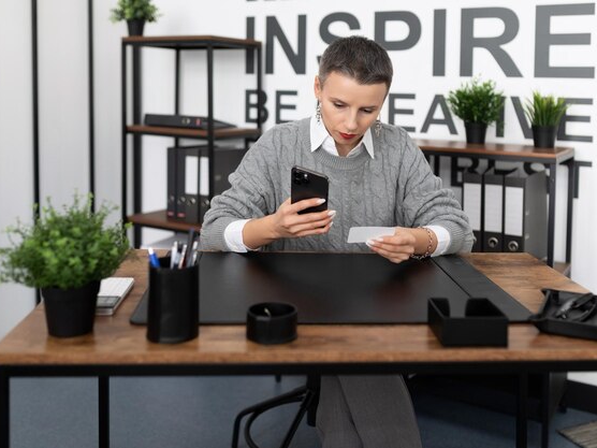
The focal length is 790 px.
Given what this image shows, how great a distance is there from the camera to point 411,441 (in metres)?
1.76

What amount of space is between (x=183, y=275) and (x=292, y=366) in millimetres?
232

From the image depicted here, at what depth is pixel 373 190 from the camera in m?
2.20

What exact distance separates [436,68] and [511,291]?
5.49ft

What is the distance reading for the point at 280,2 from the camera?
11.3ft

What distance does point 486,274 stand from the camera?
5.88 ft

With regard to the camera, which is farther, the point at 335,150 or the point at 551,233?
the point at 551,233

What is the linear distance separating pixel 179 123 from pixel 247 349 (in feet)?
7.75

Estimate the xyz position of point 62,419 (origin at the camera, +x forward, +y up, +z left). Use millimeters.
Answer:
(2835, -696, 840)

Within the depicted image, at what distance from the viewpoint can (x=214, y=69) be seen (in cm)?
372

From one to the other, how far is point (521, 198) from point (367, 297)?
1.35m

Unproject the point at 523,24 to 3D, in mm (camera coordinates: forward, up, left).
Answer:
(2934, 741, -835)

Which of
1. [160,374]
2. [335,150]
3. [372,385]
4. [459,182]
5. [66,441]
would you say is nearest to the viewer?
[160,374]

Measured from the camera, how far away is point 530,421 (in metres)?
2.88

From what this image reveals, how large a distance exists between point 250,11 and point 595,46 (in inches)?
59.3

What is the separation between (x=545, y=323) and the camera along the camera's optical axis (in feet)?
4.51

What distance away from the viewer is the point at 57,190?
3672 millimetres

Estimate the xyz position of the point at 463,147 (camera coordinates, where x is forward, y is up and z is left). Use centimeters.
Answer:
(283, 27, -59)

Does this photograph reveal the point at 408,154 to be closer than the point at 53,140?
Yes

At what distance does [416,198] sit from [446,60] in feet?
3.70

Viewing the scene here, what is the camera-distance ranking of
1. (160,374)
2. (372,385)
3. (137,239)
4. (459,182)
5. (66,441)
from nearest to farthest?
(160,374)
(372,385)
(66,441)
(459,182)
(137,239)

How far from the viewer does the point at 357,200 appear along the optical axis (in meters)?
2.20

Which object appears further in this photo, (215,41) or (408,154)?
(215,41)
